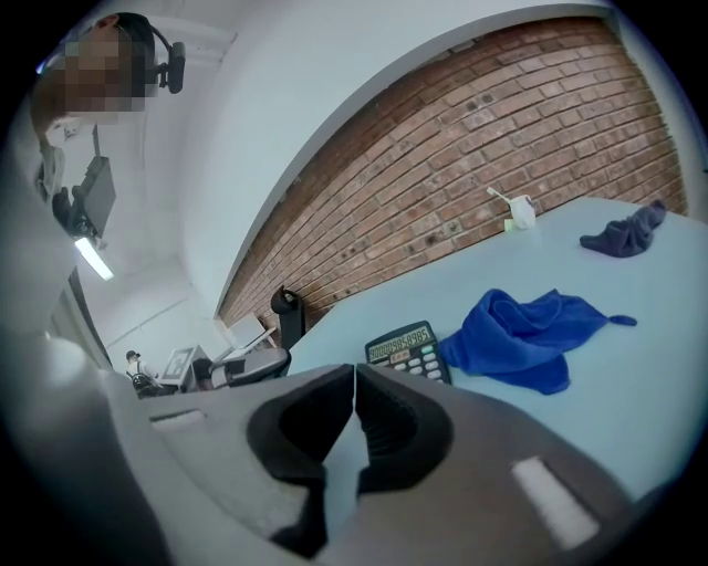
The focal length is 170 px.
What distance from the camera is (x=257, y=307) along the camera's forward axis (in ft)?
5.47

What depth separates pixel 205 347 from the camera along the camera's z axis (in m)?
2.47

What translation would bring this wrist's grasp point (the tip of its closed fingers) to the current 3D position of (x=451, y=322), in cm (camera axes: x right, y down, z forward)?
(20.2, 2.6, 19.6)

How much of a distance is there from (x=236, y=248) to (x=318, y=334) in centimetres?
96.4

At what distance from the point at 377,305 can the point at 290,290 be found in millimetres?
827

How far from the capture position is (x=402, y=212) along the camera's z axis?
0.63m

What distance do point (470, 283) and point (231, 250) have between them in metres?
1.50

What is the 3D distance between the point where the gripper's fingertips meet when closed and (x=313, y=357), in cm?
46.9

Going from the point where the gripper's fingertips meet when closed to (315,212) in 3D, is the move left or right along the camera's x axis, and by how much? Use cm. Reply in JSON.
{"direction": "left", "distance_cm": 19.2}

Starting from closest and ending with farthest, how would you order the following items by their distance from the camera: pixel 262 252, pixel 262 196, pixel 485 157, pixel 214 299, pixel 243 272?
pixel 485 157 < pixel 262 196 < pixel 262 252 < pixel 243 272 < pixel 214 299

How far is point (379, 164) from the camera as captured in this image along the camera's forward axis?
581mm

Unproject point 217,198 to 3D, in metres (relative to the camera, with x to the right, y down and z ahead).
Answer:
(-1.021, -0.631, 0.964)

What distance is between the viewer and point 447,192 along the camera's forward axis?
1.705 feet

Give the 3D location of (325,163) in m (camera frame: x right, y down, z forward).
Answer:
(-0.132, -0.556, 0.675)

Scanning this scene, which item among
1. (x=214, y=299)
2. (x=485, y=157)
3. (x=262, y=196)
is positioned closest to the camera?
(x=485, y=157)

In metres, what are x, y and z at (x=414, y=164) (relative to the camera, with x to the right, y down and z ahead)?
(0.223, -0.442, 0.527)

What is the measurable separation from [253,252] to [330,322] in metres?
0.98

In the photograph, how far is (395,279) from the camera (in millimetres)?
750

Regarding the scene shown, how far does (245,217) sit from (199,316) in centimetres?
314.4

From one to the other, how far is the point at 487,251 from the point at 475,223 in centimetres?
14.0

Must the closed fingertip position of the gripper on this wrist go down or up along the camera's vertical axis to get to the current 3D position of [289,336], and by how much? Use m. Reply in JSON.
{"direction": "down", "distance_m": 0.315}

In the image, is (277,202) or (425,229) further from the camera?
(277,202)

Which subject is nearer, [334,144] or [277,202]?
[334,144]

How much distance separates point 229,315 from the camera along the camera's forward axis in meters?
2.40

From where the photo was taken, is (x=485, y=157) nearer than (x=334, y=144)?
Yes

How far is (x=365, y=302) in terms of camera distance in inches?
28.13

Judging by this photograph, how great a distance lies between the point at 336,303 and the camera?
1024 millimetres
